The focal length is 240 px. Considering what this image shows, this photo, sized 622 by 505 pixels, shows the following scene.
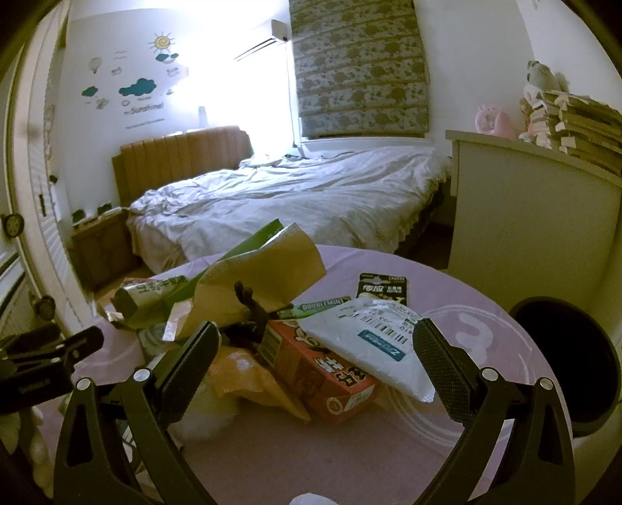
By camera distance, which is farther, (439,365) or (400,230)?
(400,230)

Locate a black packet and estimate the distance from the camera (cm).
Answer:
(383, 289), 27.5 cm

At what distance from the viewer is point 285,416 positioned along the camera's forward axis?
0.15 m

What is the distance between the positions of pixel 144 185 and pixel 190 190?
560 millimetres

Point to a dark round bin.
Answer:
(564, 361)

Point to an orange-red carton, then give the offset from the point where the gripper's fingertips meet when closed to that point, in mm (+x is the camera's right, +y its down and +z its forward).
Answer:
[323,373], offset (5, 33, 4)

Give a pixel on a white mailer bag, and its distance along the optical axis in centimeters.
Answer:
(377, 342), 15.4 centimeters

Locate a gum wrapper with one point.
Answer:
[321,306]

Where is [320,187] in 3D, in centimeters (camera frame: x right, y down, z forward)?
(4.6, -42.7, 139.8)

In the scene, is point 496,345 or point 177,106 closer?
point 496,345

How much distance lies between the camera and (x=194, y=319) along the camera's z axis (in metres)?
0.16

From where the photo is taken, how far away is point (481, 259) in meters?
0.59

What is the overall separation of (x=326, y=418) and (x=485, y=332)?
176 mm

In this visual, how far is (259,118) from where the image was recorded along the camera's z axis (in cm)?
246.3

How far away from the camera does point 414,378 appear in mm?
126

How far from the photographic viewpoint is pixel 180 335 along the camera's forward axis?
5.83 inches

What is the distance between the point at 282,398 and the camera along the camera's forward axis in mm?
134

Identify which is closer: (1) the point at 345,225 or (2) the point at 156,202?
(1) the point at 345,225

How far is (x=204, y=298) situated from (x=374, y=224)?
27.52 inches

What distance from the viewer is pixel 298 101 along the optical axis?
204.3 cm

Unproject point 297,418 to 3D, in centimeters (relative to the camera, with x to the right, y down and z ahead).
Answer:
(-1.1, 11.8, 14.9)

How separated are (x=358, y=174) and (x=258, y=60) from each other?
6.882 feet
